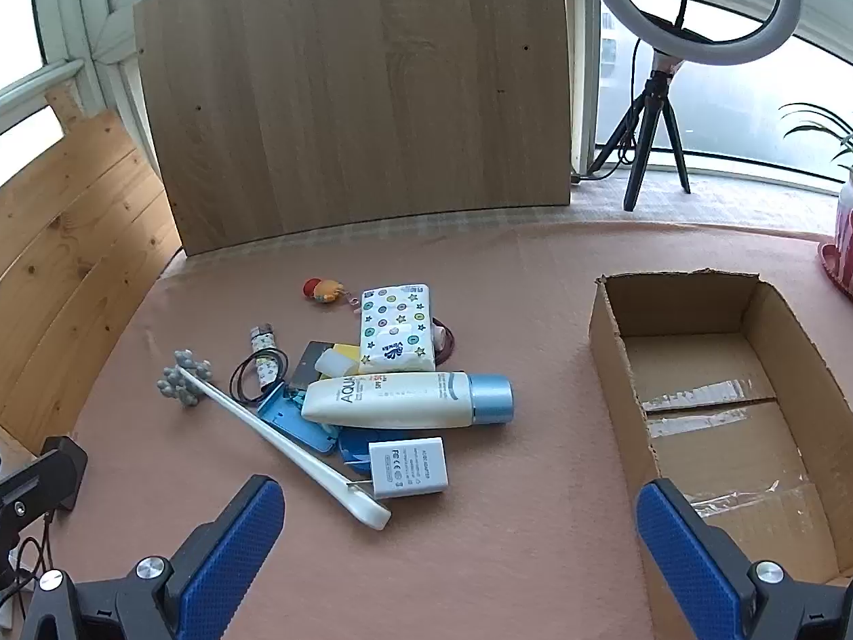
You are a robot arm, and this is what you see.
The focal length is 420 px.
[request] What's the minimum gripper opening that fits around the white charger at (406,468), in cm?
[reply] 5 cm
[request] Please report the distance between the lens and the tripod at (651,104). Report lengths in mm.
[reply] 423 mm
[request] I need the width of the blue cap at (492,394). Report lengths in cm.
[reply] 3 cm
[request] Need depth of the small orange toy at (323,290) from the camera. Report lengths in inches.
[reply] 16 in
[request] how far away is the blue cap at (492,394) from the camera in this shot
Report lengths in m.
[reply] 0.28 m
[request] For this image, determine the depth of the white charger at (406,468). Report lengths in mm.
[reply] 252 mm
